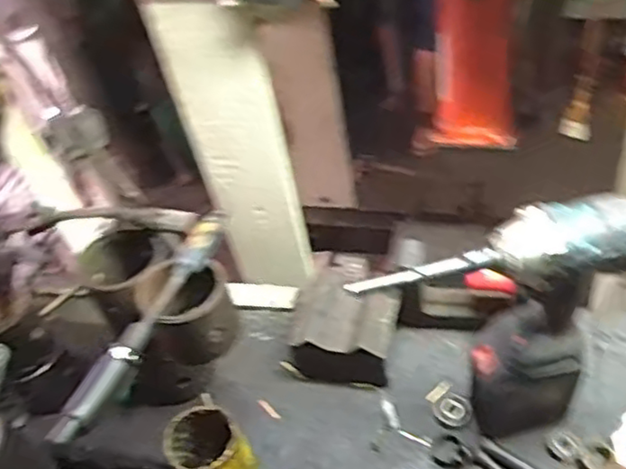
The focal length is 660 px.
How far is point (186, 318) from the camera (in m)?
0.666
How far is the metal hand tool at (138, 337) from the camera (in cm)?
64.6
